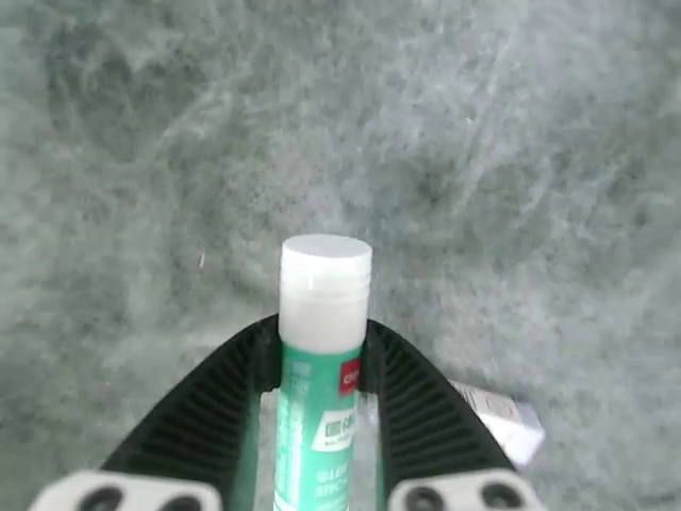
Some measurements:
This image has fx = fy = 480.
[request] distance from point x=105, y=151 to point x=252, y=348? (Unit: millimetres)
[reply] My estimate is 73 mm.
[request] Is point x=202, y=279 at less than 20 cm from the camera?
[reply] yep
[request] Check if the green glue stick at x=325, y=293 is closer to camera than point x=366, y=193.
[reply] yep
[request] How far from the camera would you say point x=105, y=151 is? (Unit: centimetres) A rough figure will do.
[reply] Looks like 14 cm.
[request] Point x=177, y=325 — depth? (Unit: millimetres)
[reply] Somewhere near 164 mm.
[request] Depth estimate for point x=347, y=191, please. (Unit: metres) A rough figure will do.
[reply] It's 0.14 m away.
